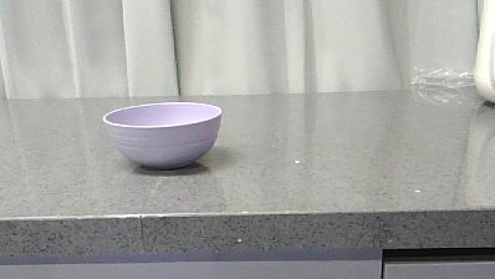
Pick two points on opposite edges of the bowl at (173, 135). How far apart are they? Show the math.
Real size: about 11.5 cm
Endpoints: (110, 135), (217, 135)
Size in pixels = 217 - 110 = 107 px
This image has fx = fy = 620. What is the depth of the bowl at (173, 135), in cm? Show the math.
Depth = focal length * real size / size in pixels = 620 * 11.5 / 107 = 66.6 cm
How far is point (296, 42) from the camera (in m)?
1.138
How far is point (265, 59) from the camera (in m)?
1.146
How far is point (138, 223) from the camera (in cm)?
56.9
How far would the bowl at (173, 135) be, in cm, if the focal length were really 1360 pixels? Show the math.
Depth = focal length * real size / size in pixels = 1360 * 11.5 / 107 = 146.2 cm
